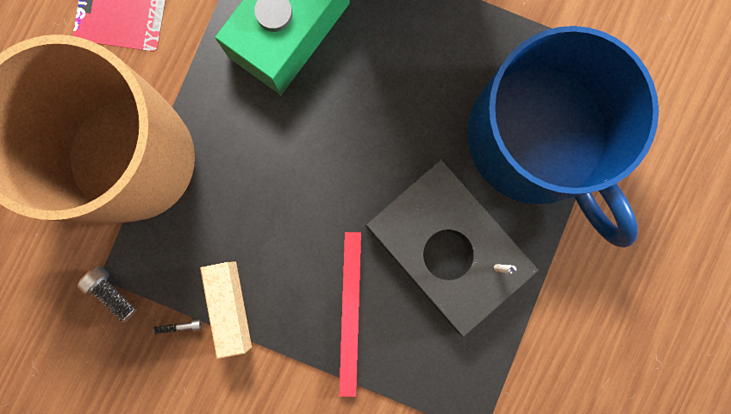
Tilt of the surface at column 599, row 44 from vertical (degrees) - 0°
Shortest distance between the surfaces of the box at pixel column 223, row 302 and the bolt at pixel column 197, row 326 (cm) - 1.1 centimeters
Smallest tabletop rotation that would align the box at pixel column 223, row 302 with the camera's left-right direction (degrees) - 79°
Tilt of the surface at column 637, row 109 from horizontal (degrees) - 90°
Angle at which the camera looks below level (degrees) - 86°
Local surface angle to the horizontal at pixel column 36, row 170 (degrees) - 88°
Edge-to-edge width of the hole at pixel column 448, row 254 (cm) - 3.0 centimeters
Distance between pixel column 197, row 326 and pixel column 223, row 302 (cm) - 3.4 centimeters
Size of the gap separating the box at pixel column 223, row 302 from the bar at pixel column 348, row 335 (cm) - 5.5 centimeters
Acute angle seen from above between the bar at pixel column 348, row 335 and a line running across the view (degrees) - 88°
